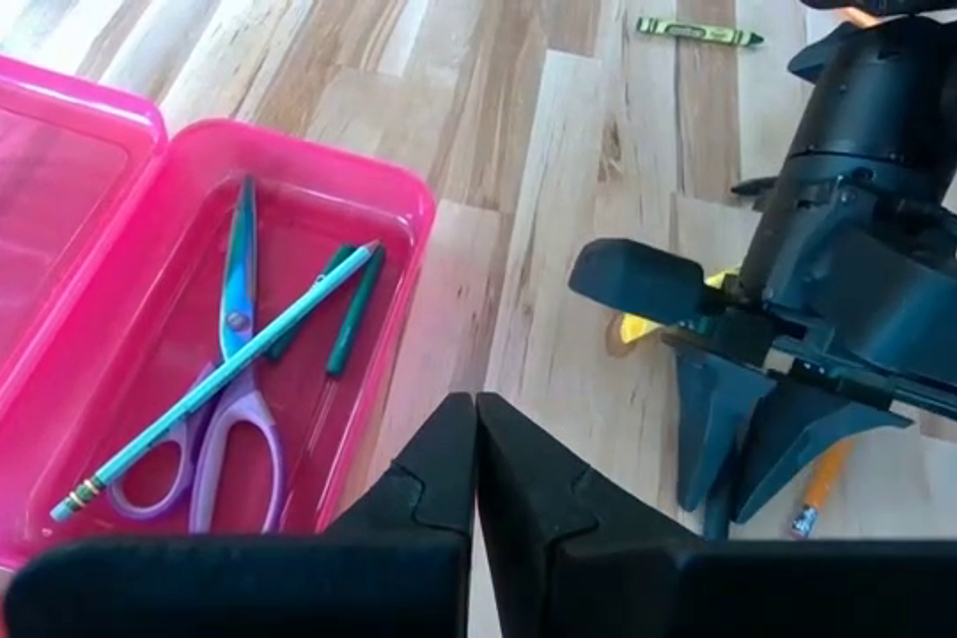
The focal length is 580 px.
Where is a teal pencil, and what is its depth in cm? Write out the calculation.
Pixel: (326, 284)
Edge pixels: (53, 520), (376, 243)
Span in pixels = √((376 - 53)² + (520 - 243)²) = 426 px
Physical span ≈ 19.5 cm
Depth = focal length × physical span / span in pixels = 580 × 19.5 / 426 = 26.5 cm
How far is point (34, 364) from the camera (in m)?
0.257
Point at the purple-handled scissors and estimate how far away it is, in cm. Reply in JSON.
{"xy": [197, 435], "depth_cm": 26.2}
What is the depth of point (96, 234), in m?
0.299
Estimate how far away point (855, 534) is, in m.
0.270
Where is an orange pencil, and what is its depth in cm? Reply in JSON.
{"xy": [816, 502], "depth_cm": 27.4}
